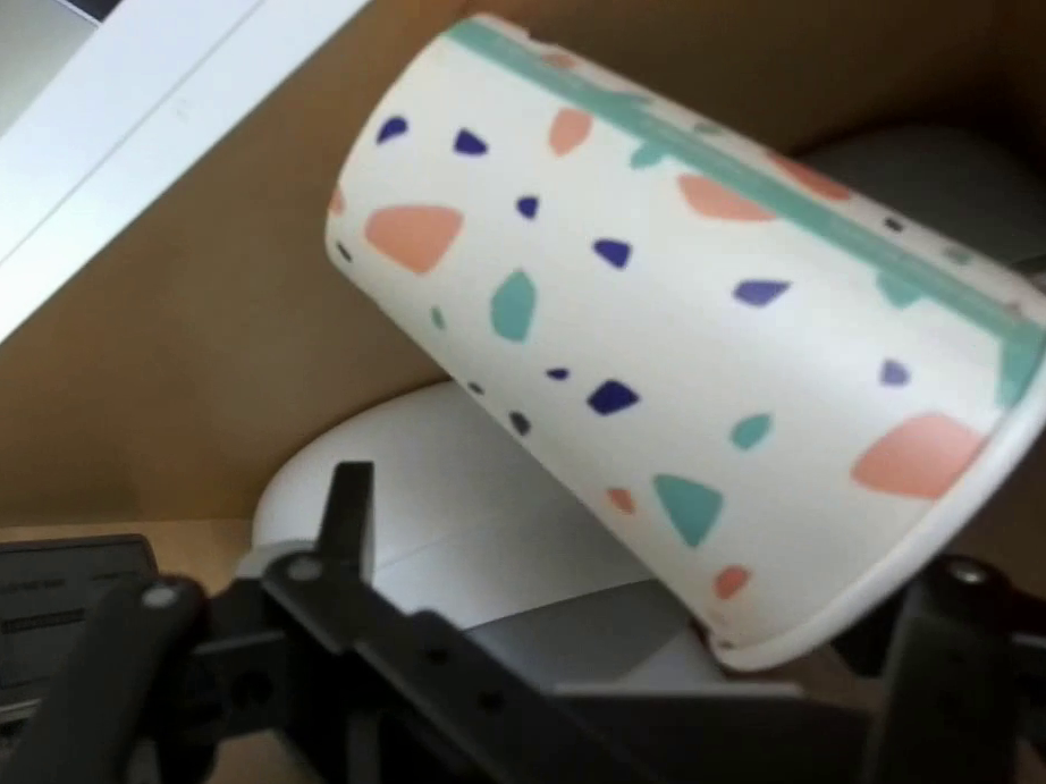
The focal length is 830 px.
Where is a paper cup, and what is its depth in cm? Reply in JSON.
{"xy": [768, 367], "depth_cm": 12.2}
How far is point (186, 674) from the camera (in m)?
0.102
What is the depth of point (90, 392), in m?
0.260
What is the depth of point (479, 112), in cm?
15.4
